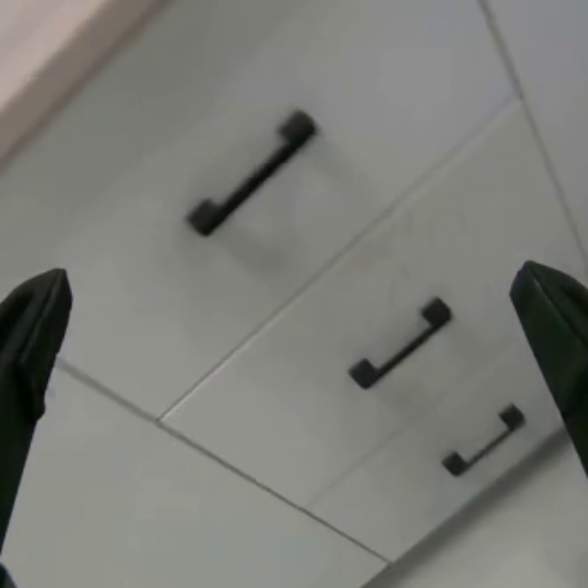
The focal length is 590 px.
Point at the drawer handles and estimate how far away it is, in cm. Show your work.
Position in the image: (257, 178)
Endpoints: (194, 228), (310, 117)
Apparent span = √((310 - 194)² + (228 - 117)²) = 161 px
Physical span ≈ 10.1 cm
Depth = focal length × physical span / apparent span = 590 × 10.1 / 161 = 37.0 cm
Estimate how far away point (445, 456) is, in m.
0.60
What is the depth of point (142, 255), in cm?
38.4
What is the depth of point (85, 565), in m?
0.52
